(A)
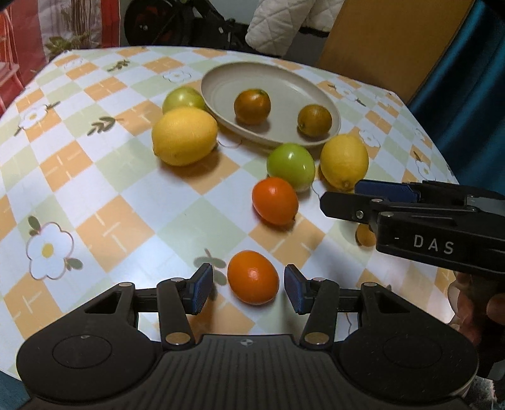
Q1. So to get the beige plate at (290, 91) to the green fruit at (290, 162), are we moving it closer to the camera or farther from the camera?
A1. closer

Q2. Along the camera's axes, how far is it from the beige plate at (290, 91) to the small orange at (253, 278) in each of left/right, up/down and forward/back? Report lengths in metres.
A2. left: 0.064m, down: 0.236m, back: 0.186m

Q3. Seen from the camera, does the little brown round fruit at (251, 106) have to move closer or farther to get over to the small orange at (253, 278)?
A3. closer

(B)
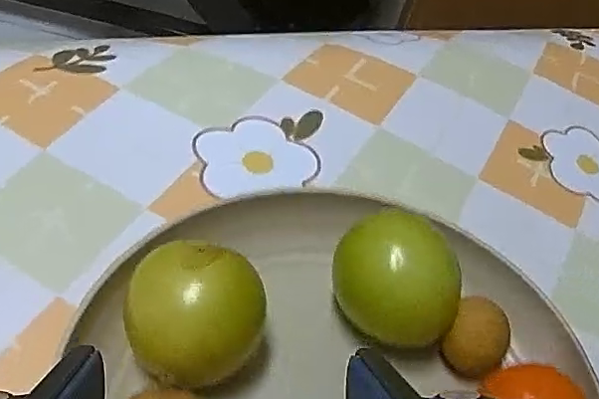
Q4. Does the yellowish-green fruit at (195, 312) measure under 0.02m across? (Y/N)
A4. N

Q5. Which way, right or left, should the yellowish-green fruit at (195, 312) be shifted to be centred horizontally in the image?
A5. right

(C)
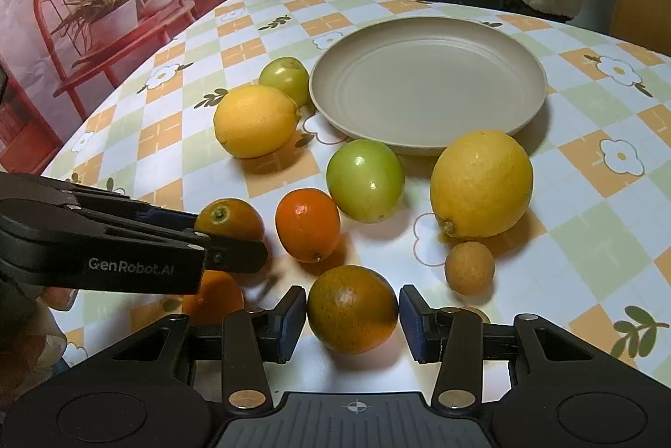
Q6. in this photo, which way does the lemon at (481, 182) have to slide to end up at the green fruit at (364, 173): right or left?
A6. left

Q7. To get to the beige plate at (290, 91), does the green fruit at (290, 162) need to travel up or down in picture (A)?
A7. up

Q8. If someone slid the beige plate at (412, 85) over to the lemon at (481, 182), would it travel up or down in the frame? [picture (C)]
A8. down

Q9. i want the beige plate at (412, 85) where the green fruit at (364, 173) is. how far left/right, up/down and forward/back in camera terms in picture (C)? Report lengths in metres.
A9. left: 0.045m, down: 0.088m, back: 0.094m

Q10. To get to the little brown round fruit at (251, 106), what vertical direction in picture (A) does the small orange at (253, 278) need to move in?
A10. up

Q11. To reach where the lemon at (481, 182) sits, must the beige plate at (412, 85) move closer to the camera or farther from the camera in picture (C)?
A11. closer

